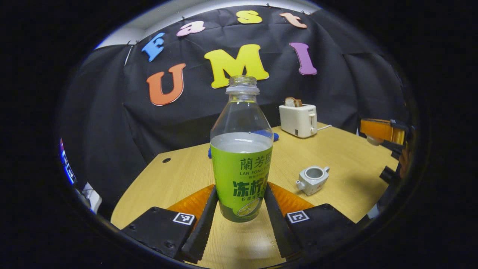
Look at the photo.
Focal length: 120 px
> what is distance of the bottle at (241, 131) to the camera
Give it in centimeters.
10 cm
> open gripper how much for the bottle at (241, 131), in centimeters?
5 cm
